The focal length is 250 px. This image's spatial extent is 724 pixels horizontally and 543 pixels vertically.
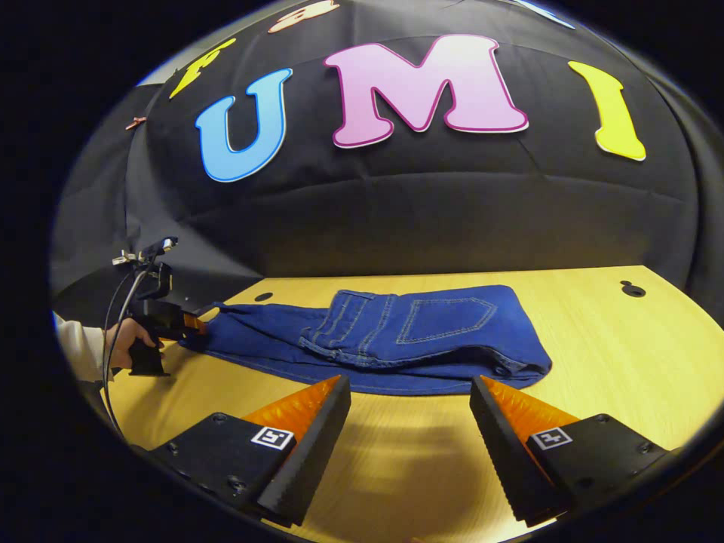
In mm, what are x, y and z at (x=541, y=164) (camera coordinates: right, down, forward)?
(301, -220, 296)

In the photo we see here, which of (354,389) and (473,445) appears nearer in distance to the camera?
(473,445)

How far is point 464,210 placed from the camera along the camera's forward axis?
15.95 inches

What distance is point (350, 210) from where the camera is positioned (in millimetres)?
486

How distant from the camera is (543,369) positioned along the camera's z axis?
0.593 ft

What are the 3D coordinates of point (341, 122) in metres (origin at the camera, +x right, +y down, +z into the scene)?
(-0.054, -0.318, 0.376)

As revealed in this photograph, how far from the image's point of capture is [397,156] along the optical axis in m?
0.39

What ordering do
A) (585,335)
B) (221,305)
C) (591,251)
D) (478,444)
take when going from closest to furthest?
(478,444) → (585,335) → (591,251) → (221,305)

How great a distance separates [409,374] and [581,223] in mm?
446

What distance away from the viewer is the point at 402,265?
1.733 ft

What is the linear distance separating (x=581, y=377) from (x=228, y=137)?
32.49 inches

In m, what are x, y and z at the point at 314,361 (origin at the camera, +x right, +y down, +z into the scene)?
(-0.069, 0.137, 0.305)

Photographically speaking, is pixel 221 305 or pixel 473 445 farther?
pixel 221 305

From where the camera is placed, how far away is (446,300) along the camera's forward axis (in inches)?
13.58

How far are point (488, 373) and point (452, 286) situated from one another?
0.860 ft

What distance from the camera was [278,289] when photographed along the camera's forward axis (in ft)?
2.07

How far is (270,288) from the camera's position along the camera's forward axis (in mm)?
661

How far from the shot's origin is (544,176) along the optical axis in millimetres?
305

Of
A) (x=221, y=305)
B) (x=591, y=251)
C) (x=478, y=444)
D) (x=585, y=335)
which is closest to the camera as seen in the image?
(x=478, y=444)

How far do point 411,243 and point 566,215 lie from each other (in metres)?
0.33

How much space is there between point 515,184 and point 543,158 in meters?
0.08

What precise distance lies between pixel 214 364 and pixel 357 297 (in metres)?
0.29

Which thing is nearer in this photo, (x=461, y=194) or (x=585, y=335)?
(x=585, y=335)
